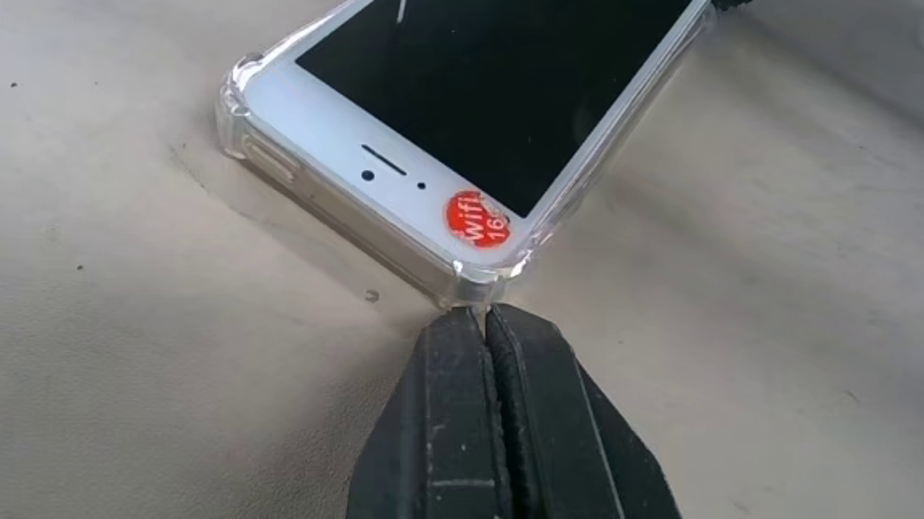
width of the round red sticker?
A: 0.011 m
B: 0.022 m
A: 0.011 m
